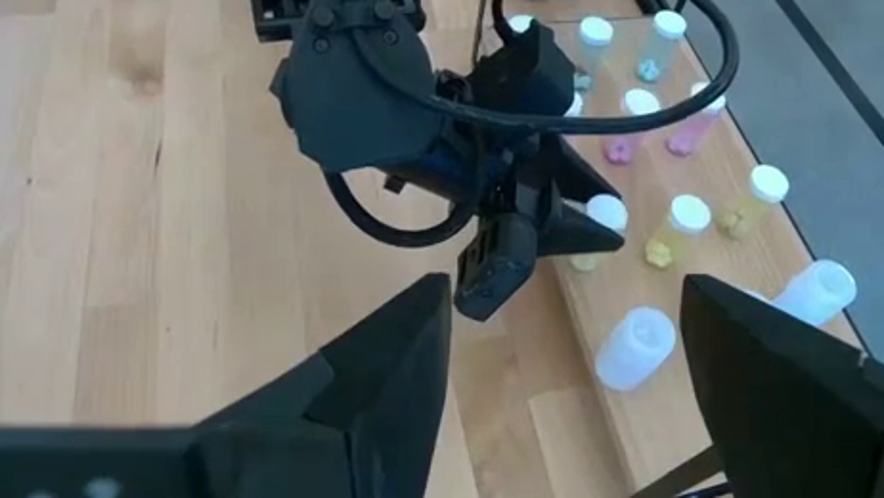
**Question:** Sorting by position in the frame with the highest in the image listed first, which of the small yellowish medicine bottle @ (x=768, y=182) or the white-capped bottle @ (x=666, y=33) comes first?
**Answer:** the white-capped bottle

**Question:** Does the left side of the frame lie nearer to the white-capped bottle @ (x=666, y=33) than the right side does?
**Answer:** no

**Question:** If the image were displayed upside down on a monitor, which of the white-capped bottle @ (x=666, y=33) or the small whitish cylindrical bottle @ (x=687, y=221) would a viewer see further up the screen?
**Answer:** the small whitish cylindrical bottle

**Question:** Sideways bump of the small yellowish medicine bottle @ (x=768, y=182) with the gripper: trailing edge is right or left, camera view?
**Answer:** left

